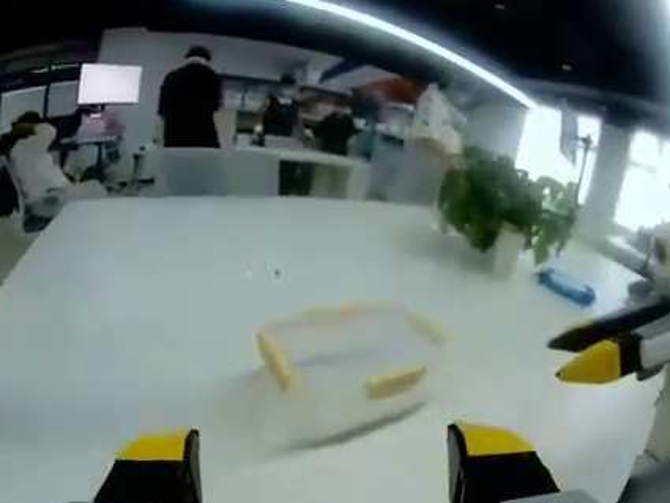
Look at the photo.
**Question:** Is pixel (568, 59) more in the foreground than pixel (536, 164)? Answer yes or no.
**Answer:** yes

**Question:** I'd like the distance from the camera to pixel (470, 317).
**Answer:** 0.56 m

**Question:** Which of pixel (601, 262) and pixel (145, 319) is the camera farther from?
**Answer:** pixel (601, 262)

**Question:** What depth does the camera see pixel (464, 287) at?
**Answer:** 0.68 m

**Question:** If I'm looking through this camera, how far away is pixel (103, 114)?
**Answer:** 2.23 m

